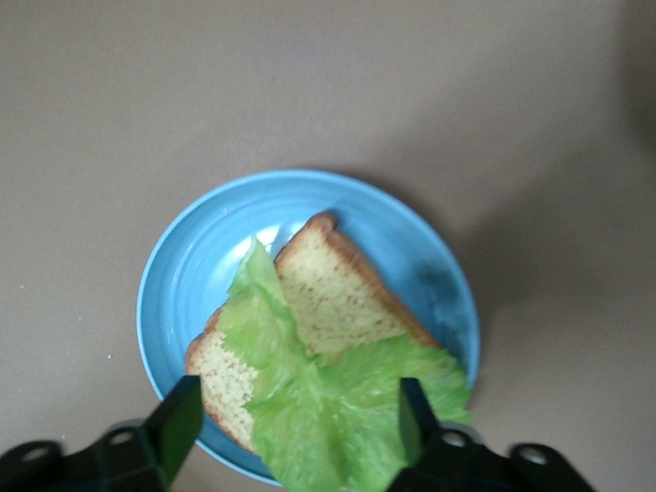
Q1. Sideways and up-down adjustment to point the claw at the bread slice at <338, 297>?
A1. About 0.6 in to the right and 1.0 in up.

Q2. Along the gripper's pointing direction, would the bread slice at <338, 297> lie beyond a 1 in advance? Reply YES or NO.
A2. YES.

